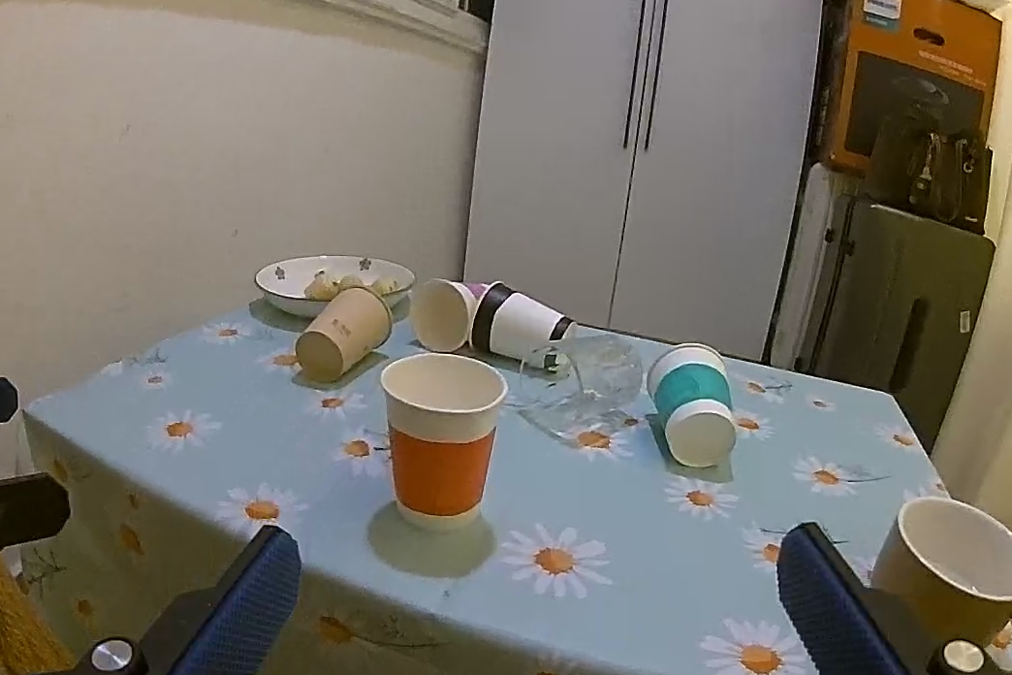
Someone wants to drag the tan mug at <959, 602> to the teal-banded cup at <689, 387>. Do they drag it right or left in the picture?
left
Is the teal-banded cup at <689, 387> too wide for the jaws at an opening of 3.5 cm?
yes
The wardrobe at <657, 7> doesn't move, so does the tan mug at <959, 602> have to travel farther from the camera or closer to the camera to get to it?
farther
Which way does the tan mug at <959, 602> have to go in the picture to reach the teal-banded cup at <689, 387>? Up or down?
up
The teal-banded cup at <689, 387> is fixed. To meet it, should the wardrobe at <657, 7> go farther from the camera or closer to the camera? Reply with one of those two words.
closer
